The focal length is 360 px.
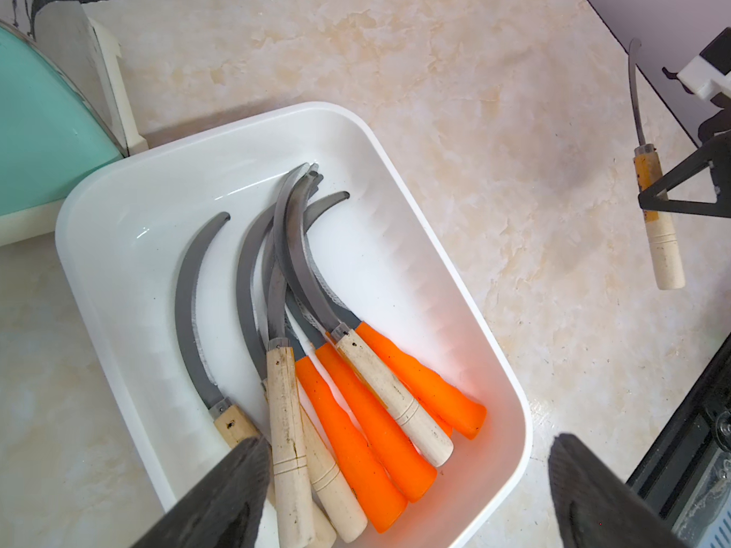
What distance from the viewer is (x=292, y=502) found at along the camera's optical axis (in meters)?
0.26

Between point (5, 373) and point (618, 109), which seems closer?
point (5, 373)

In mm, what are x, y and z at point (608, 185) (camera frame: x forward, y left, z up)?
(471, -346, 118)

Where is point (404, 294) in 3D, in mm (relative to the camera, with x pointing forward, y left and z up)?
(370, -42, -19)

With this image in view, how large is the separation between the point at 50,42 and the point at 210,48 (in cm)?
19.7

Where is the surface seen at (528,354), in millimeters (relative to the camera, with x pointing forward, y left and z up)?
(385, -182, -83)

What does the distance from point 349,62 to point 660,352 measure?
1.688ft

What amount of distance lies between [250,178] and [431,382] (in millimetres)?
251

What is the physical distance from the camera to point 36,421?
29.5 centimetres

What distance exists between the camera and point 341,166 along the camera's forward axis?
1.234 ft

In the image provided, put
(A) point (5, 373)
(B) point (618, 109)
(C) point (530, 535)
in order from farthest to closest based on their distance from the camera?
(B) point (618, 109)
(C) point (530, 535)
(A) point (5, 373)

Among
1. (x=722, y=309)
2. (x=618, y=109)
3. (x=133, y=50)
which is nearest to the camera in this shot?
(x=133, y=50)

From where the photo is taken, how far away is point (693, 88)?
280 mm

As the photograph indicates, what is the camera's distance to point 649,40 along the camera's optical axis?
57.9 cm

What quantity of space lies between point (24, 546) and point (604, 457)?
1.614ft

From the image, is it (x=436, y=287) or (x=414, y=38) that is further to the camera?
(x=414, y=38)

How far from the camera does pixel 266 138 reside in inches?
12.94

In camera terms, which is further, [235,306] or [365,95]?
[365,95]

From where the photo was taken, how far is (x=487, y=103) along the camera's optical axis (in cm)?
46.5

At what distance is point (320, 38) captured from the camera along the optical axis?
0.44 meters

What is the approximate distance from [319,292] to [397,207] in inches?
4.08

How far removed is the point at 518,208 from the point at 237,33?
38.2 cm

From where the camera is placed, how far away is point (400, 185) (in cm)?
32.6
